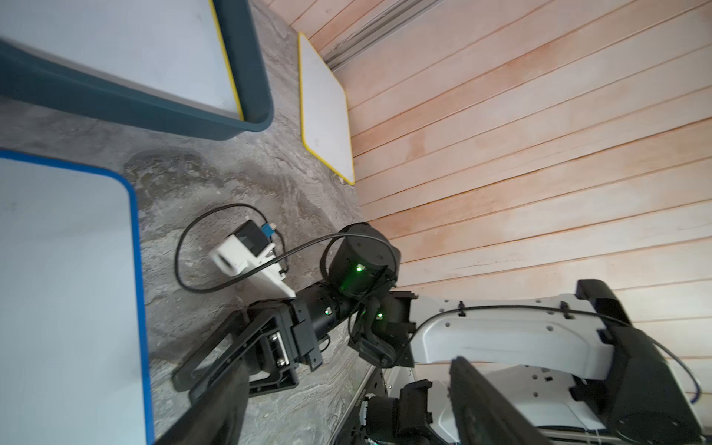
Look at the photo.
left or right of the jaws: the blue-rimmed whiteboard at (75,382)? left
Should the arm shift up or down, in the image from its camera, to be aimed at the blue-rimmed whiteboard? down
